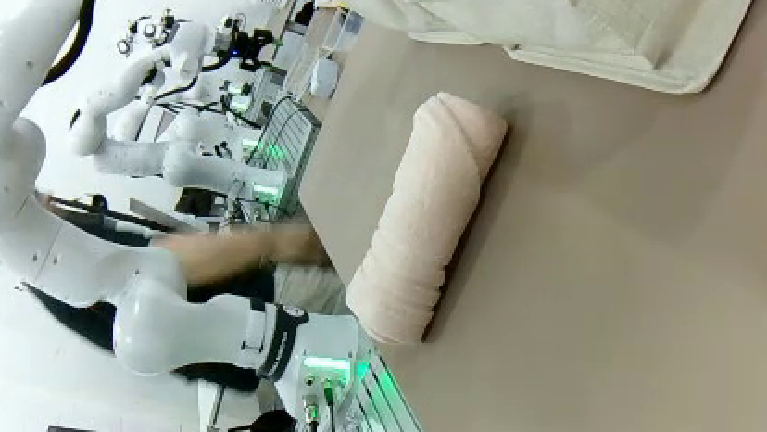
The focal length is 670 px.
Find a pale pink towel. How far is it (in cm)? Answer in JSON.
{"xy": [393, 293], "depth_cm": 55.2}
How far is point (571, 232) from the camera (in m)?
0.445
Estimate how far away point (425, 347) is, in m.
0.589
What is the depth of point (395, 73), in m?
0.874
